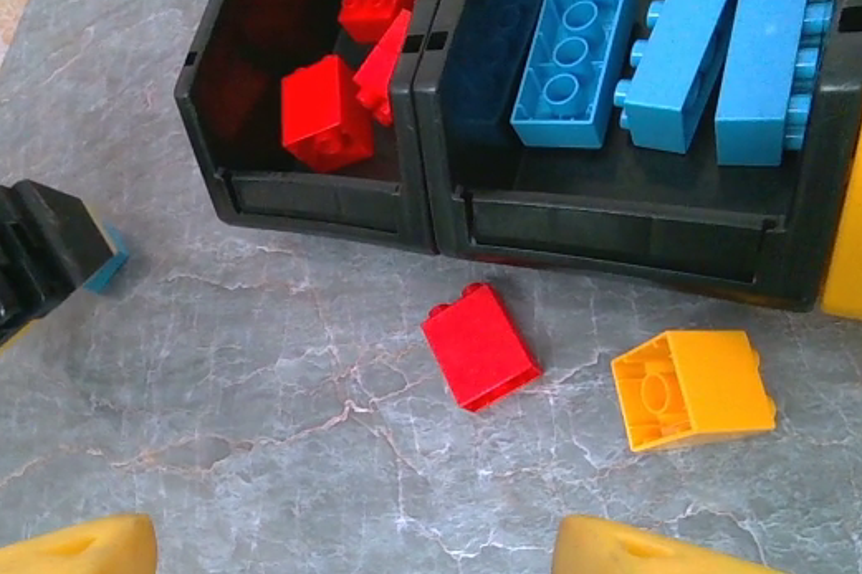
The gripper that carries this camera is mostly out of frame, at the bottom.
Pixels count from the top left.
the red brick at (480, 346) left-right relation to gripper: right
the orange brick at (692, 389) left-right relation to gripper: right
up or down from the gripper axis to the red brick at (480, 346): down
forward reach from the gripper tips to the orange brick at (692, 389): 4 in
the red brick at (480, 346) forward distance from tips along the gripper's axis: 6 in
